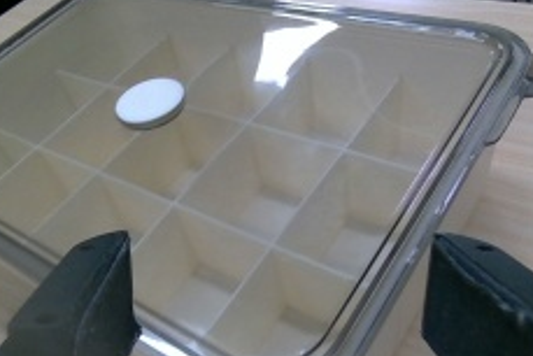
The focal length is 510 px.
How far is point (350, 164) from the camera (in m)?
0.243
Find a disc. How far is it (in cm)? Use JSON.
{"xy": [152, 103], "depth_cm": 24.4}
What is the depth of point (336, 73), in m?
0.290
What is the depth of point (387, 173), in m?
0.232
